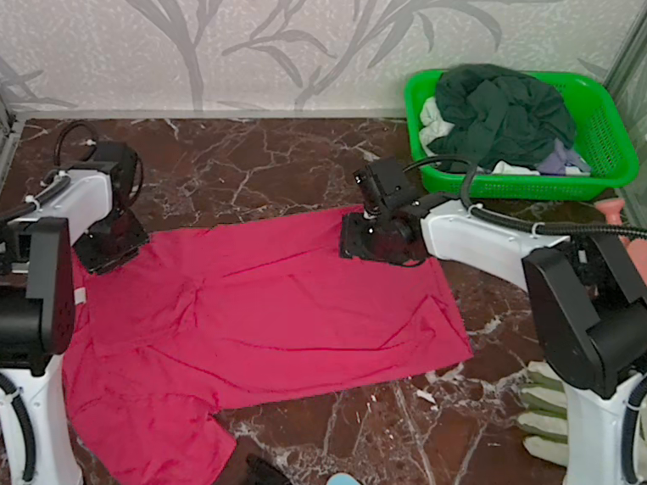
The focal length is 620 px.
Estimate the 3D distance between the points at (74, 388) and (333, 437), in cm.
37.0
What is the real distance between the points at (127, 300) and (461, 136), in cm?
63.7
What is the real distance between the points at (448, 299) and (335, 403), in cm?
24.5
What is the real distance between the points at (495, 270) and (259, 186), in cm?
56.2
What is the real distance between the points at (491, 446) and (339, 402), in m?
0.209
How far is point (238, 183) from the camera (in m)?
1.141
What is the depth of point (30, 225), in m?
0.596
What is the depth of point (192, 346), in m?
0.933
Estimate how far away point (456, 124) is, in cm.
115.1
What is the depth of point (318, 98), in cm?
126.5
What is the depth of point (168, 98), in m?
1.260
